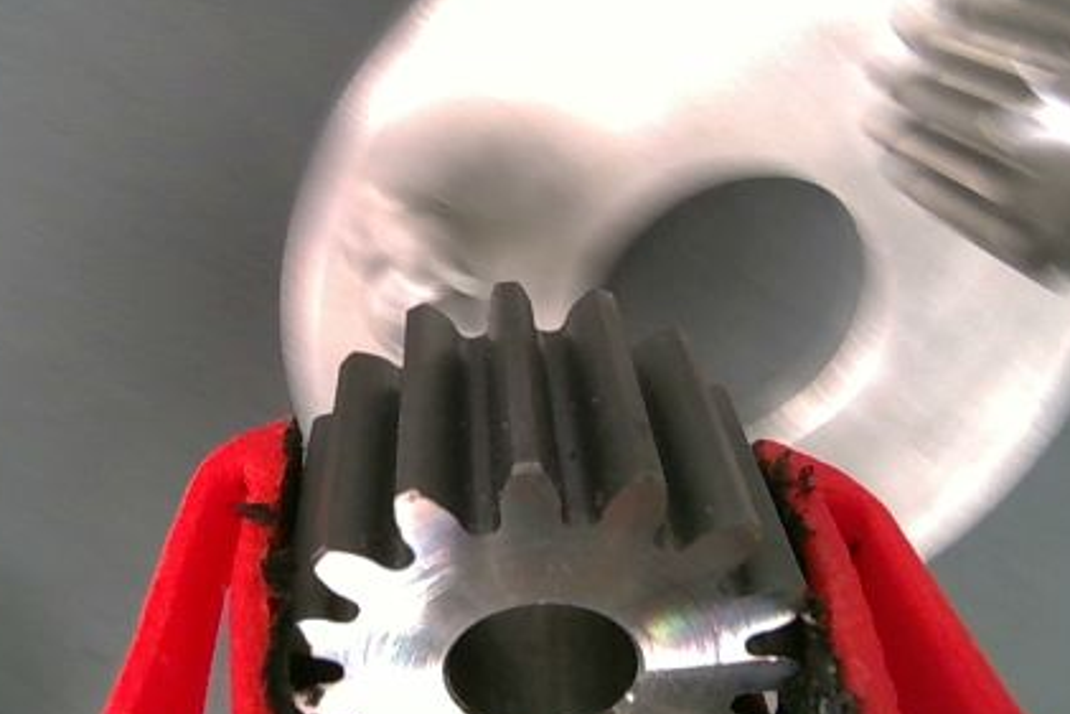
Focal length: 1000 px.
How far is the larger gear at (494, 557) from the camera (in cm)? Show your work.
Actual size ≈ 3.8 cm
Edge pixels: (299, 567), (787, 543)
Size in the image = √((787 − 299)² + (567 − 543)²) = 489 px
Distance from the camera = focal length × actual size ÷ size in the image = 1000 × 3.8 ÷ 489 = 7.8 cm
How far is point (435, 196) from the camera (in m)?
0.150
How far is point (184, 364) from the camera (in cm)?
15.6
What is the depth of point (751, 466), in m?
0.081
